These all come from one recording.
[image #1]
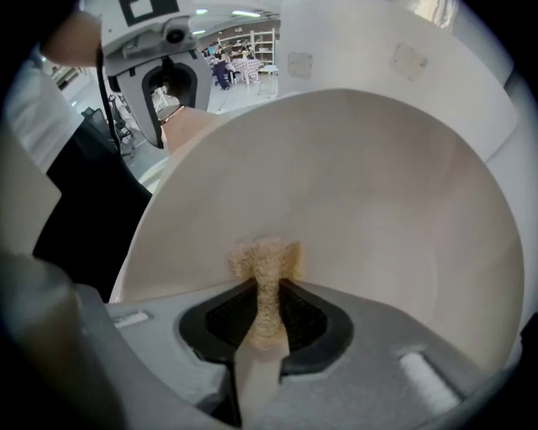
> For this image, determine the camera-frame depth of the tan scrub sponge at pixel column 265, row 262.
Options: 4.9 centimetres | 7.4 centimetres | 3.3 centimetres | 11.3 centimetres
11.3 centimetres
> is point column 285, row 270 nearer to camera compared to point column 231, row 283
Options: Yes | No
No
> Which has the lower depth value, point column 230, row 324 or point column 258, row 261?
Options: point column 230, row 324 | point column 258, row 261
point column 230, row 324
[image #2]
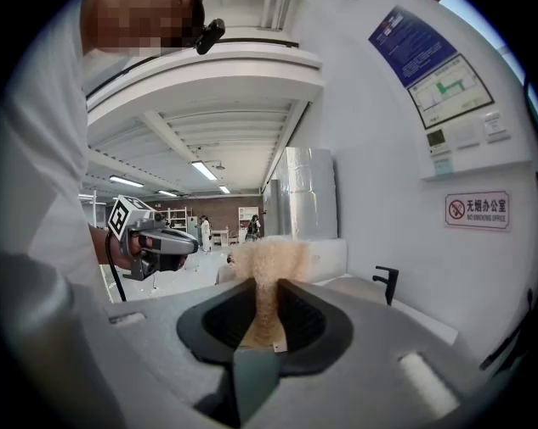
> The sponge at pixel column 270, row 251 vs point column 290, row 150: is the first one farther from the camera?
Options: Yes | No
No
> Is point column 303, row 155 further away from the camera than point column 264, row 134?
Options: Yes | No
No
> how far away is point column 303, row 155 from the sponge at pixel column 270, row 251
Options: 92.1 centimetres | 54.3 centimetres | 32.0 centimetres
92.1 centimetres
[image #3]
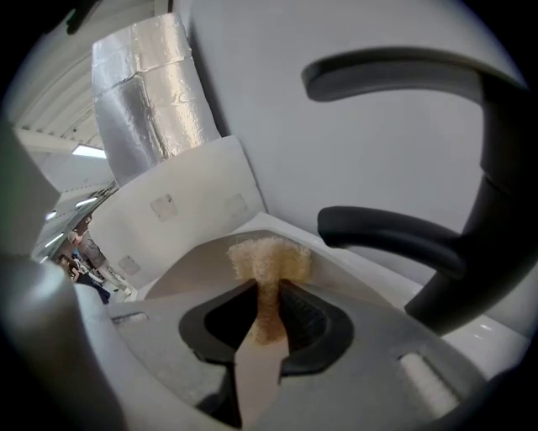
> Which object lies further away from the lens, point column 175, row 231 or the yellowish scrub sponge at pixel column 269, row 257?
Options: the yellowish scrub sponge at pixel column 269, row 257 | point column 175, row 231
point column 175, row 231
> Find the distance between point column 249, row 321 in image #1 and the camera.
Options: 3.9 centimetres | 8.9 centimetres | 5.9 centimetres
8.9 centimetres
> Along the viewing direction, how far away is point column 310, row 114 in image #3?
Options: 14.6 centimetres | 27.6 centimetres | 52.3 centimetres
14.6 centimetres
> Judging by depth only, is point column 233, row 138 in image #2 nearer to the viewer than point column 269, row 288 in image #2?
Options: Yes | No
No
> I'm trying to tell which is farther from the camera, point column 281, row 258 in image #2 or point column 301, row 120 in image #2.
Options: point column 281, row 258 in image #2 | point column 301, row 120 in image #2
point column 301, row 120 in image #2
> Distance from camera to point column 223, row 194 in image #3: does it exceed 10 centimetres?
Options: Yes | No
Yes
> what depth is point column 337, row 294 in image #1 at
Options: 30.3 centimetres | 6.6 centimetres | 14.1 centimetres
6.6 centimetres
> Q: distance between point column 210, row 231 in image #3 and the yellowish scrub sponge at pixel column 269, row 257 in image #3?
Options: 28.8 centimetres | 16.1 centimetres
28.8 centimetres
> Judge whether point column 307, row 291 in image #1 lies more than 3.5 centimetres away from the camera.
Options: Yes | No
Yes
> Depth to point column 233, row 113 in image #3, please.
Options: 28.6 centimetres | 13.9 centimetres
28.6 centimetres
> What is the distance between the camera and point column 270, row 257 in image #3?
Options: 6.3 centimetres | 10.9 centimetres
10.9 centimetres
